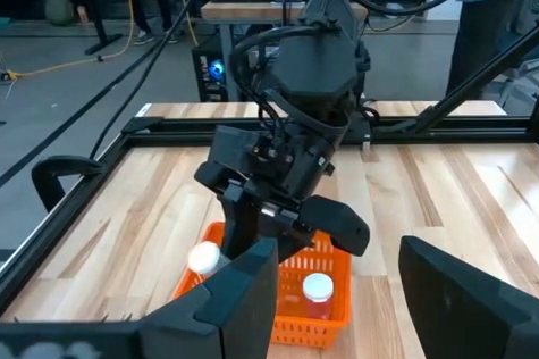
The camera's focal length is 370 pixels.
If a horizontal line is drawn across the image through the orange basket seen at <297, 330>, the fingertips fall above it.
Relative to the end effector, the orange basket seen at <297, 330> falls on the left.
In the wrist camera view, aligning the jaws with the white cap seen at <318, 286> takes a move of 0.003 m to the left and 0.133 m down.
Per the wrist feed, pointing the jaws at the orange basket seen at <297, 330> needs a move down.
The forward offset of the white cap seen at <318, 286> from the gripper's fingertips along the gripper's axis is 0.175 m.
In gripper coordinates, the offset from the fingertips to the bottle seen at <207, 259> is 0.094 m to the left, 0.101 m down and 0.166 m forward.
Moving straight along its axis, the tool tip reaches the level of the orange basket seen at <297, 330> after 0.157 m.
